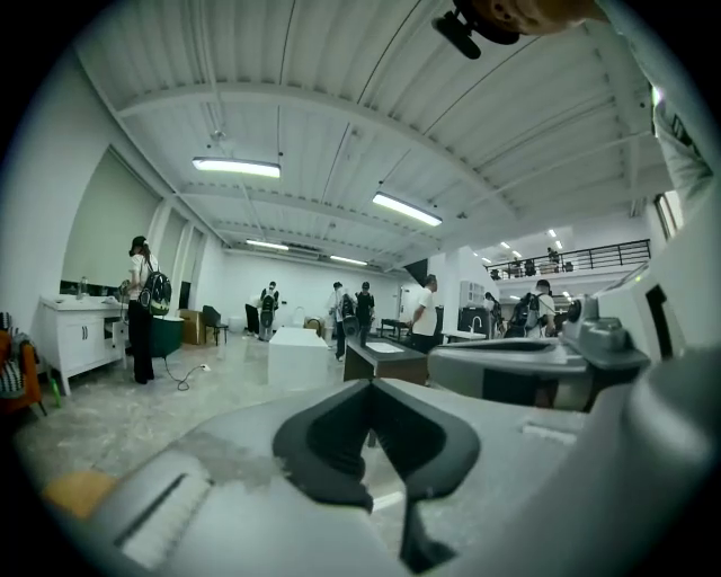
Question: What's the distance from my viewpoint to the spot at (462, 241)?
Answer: About 121.9 in from the camera.

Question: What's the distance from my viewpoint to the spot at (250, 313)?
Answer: About 158.3 in from the camera.

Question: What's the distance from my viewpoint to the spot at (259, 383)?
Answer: About 69.5 in from the camera.

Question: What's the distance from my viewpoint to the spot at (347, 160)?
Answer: About 69.7 in from the camera.

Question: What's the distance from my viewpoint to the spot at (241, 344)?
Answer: About 126.6 in from the camera.

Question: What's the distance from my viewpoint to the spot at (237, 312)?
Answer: About 162.8 in from the camera.

